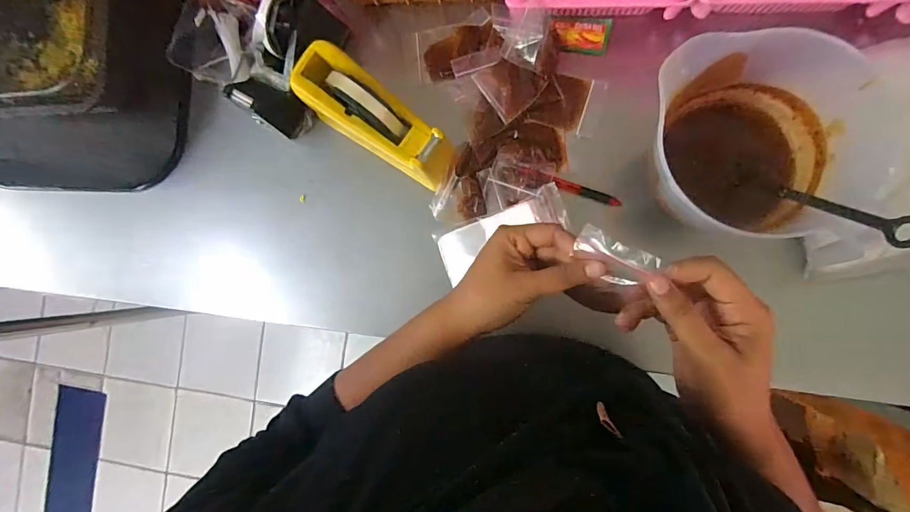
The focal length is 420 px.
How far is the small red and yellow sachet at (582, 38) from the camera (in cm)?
50.2
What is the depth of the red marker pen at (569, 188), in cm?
49.0
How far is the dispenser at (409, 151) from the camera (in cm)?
47.9
